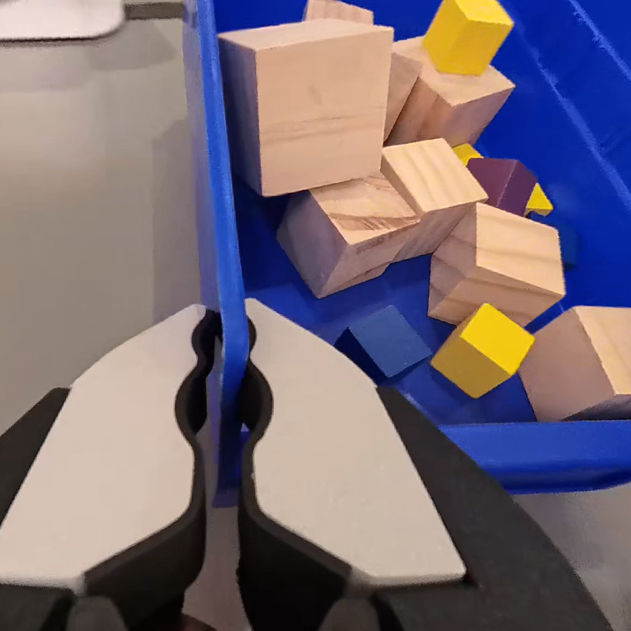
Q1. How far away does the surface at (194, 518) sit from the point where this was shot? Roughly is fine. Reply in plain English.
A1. About 7 cm.

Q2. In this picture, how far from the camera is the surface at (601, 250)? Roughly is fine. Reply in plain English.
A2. Somewhere near 26 cm.

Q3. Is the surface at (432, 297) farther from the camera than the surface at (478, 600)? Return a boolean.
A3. true

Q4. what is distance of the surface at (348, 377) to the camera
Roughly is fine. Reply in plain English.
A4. I'd estimate 10 cm.

